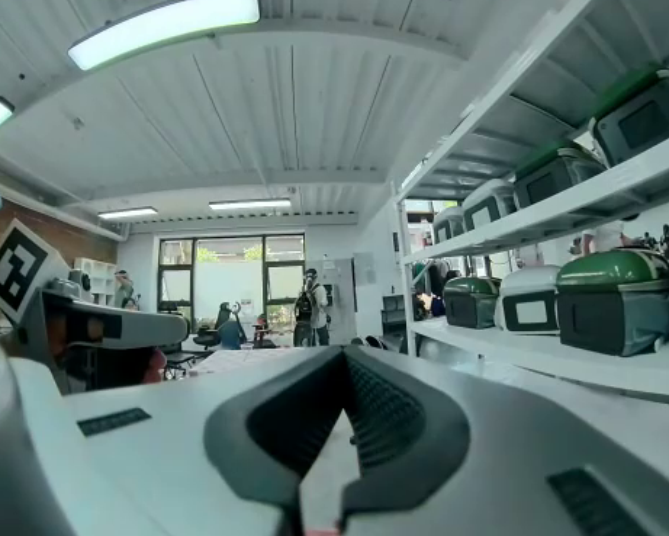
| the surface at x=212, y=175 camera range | 2.51 metres. |
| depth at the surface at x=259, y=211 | 4.14 metres. |
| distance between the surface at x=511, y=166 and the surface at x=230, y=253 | 4.72 metres. |
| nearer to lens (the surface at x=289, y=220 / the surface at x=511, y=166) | The surface at x=511, y=166. |
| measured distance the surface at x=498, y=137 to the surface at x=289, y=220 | 4.14 metres. |
